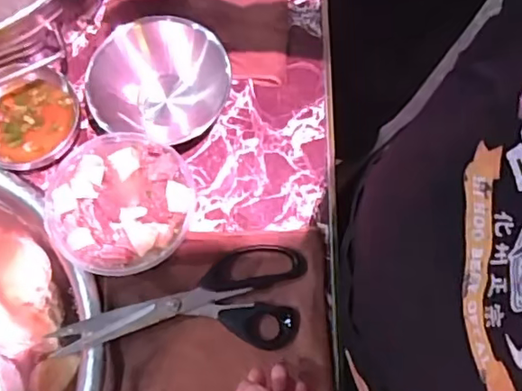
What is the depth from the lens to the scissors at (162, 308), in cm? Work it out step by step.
Opposite edges: (48, 336), (298, 329)
Actual size across the view ≈ 24.4 cm
Size in the image = √((298 - 48)² + (336 - 329)²) = 250 px
Focal length ≈ 570 px
Distance from the camera = focal length × actual size / size in the image = 570 × 24.4 / 250 = 55.6 cm
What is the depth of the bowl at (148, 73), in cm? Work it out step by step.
Opposite edges: (85, 80), (231, 80)
Actual size across the view ≈ 16.0 cm
Size in the image = 231 - 85 = 146 px
Distance from the camera = focal length × actual size / size in the image = 570 × 16.0 / 146 = 62.5 cm
